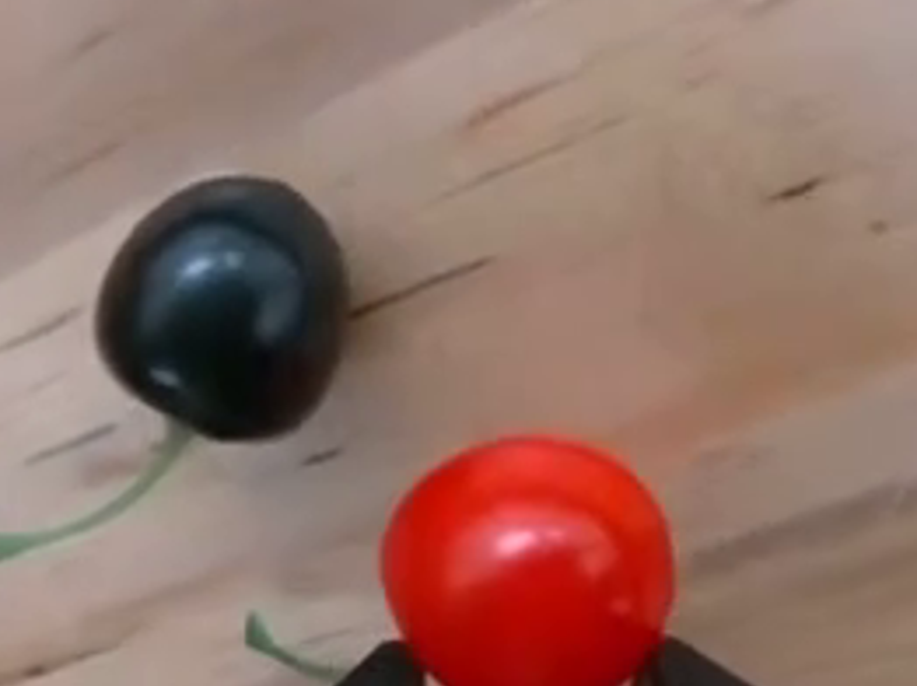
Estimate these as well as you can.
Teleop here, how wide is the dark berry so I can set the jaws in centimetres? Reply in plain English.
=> Maybe 2.2 centimetres.
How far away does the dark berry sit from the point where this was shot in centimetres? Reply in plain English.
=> Roughly 10.3 centimetres from the viewpoint.
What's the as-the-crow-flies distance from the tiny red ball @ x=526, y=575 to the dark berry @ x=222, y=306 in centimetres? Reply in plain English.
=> Just about 3.7 centimetres.
